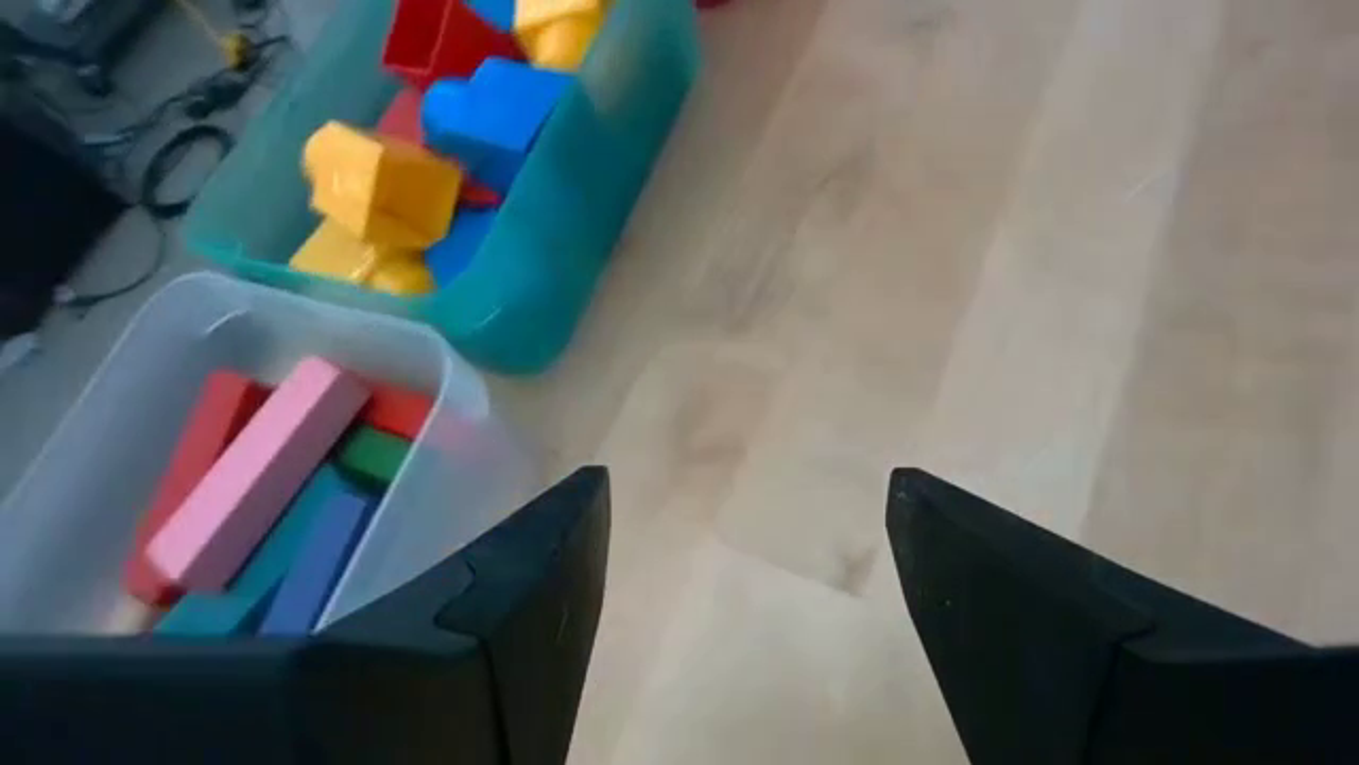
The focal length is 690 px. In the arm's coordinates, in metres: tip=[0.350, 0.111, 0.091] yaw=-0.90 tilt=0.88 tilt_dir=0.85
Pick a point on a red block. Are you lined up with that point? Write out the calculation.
Red block: pixel (234, 394)
Spot straight below the gripper: (797, 621)
Gap right in the picture ≈ -0.176 m
Gap up in the picture ≈ 0.073 m
Picture right, in the arm's axes = (cos(yaw), sin(yaw)) = (cos(-0.90), sin(-0.90)) = (0.622, -0.783)
Picture up, in the arm's axes = (-sin(yaw), cos(yaw)) = (0.783, 0.622)
Move = gap right * picture right + gap up * picture up = -0.176 * (0.622, -0.783) + 0.073 * (0.783, 0.622) = (-0.052, 0.183) m
New position = tip + move = (0.350, 0.111) + (-0.052, 0.183) = (0.298, 0.294) m
Distance to move = sqrt((-0.052)^2 + 0.183^2) = 0.190 m
Lined up (within 0.02 m)? 0.190 >= 0.02, so no
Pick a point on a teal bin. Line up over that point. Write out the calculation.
Teal bin: pixel (506, 309)
Spot straight below the gripper: (797, 621)
Gap right in the picture ≈ -0.080 m
Gap up in the picture ≈ 0.092 m
Picture right, in the arm's axes = (cos(yaw), sin(yaw)) = (cos(-0.90), sin(-0.90)) = (0.622, -0.783)
Picture up, in the arm's axes = (-sin(yaw), cos(yaw)) = (0.783, 0.622)
Move = gap right * picture right + gap up * picture up = -0.080 * (0.622, -0.783) + 0.092 * (0.783, 0.622) = (0.022, 0.120) m
New position = tip + move = (0.350, 0.111) + (0.022, 0.120) = (0.372, 0.231) m
Distance to move = sqrt(0.022^2 + 0.120^2) = 0.122 m
Lined up before moving (within 0.02 m)? 0.122 >= 0.02, so no
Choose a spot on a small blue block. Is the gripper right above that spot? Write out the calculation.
Small blue block: pixel (455, 247)
Spot straight below the gripper: (797, 621)
Gap right in the picture ≈ -0.109 m
Gap up in the picture ≈ 0.128 m
Picture right, in the arm's axes = (cos(yaw), sin(yaw)) = (cos(-0.90), sin(-0.90)) = (0.622, -0.783)
Picture up, in the arm's axes = (-sin(yaw), cos(yaw)) = (0.783, 0.622)
Move = gap right * picture right + gap up * picture up = -0.109 * (0.622, -0.783) + 0.128 * (0.783, 0.622) = (0.032, 0.165) m
New position = tip + move = (0.350, 0.111) + (0.032, 0.165) = (0.382, 0.276) m
Distance to move = sqrt(0.032^2 + 0.165^2) = 0.168 m
Lined up (within 0.02 m)? 0.168 >= 0.02, so no
